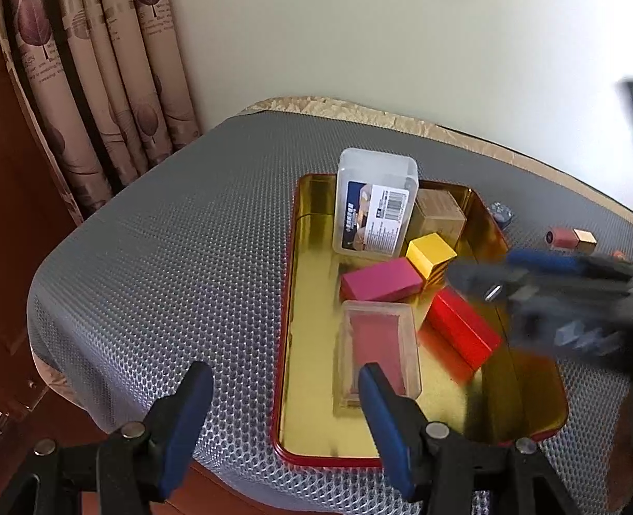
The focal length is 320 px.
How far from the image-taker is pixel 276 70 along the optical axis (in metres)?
0.60

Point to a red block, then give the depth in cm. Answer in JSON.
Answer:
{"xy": [463, 328], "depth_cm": 20.6}

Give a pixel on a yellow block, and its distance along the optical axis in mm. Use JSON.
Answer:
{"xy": [429, 253], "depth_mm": 245}

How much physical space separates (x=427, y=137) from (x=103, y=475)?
556 mm

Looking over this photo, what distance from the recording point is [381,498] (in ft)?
0.50

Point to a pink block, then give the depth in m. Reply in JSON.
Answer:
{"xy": [381, 279], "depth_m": 0.243}

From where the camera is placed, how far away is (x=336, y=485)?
159 mm

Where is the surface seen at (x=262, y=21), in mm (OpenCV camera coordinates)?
(-97, -497, 527)

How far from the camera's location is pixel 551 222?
0.33 meters

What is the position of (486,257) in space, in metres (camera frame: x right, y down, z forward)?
(0.152, -0.002, 0.255)

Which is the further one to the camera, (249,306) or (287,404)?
(249,306)

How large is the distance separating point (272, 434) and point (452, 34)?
605 millimetres

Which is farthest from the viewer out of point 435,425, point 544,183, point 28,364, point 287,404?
point 28,364

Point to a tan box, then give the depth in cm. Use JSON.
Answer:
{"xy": [437, 209], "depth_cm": 26.3}

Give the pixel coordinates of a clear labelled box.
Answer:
(374, 209)

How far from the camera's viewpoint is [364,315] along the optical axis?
21.9cm

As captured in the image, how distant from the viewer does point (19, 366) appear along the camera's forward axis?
0.58 m

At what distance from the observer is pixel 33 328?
0.30m

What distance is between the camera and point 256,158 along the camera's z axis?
1.381ft

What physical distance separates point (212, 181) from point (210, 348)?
237mm

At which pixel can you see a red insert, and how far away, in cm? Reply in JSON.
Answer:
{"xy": [377, 347], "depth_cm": 20.3}

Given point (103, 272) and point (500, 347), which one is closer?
point (500, 347)

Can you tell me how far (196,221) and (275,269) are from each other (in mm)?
117
